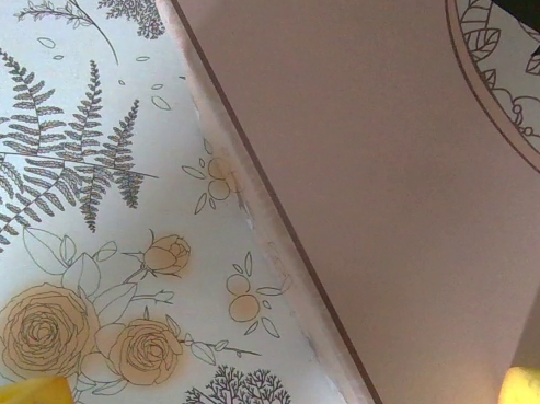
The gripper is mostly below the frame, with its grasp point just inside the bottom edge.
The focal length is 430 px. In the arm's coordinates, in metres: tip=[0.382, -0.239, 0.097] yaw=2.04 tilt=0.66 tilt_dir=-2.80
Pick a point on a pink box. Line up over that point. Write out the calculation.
Pink box: at (394, 172)
Going straight down, the gripper lands at: (265, 363)
Gap right in the image: about 0.026 m
Gap up in the image: about 0.049 m
Image right, in the arm's axes = (cos(yaw), sin(yaw)) = (cos(2.04), sin(2.04)) = (-0.452, 0.892)
Image up, in the arm's axes = (-sin(yaw), cos(yaw)) = (-0.892, -0.452)
Move = gap right * image right + gap up * image up = 0.026 * (-0.452, 0.892) + 0.049 * (-0.892, -0.452) = (-0.055, 0.001) m
Goal = tip + move = (0.382, -0.239) + (-0.055, 0.001) = (0.327, -0.238) m
Length of the move = sqrt((-0.055)^2 + 0.001^2) = 0.055 m
Lined up already (within 0.02 m)? 0.055 >= 0.02, so no
